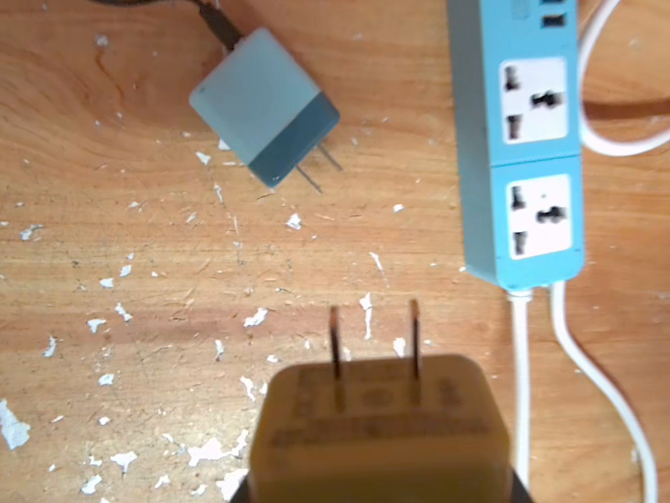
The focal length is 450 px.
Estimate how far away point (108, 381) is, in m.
0.19
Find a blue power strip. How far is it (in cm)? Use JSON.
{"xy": [515, 93], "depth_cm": 20.0}
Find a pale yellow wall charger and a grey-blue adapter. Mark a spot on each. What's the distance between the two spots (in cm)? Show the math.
Pale yellow wall charger: at (377, 437), depth ≈ 6.7 cm
Grey-blue adapter: at (266, 106), depth ≈ 17.3 cm
Offset across the image ≈ 8.4 cm
Depth offset = 17.3 − 6.7 = 10.6 cm
Straight-line distance = √(offset across the image² + depth offset²) = √(8.4² + 10.6²) = 13.5 cm
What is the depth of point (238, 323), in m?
0.20
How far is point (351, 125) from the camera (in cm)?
21.0
